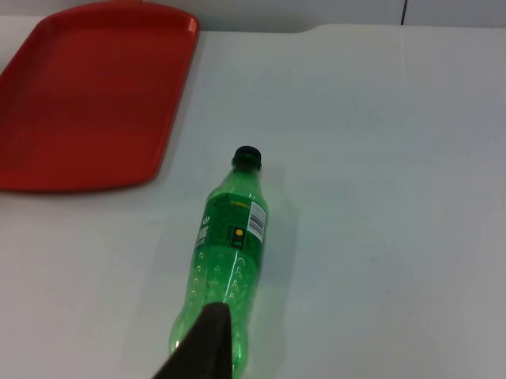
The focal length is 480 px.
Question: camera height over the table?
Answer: 0.391 m

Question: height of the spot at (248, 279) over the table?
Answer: 0.040 m

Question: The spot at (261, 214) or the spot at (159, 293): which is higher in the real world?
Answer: The spot at (261, 214)

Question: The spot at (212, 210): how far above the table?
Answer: 0.057 m

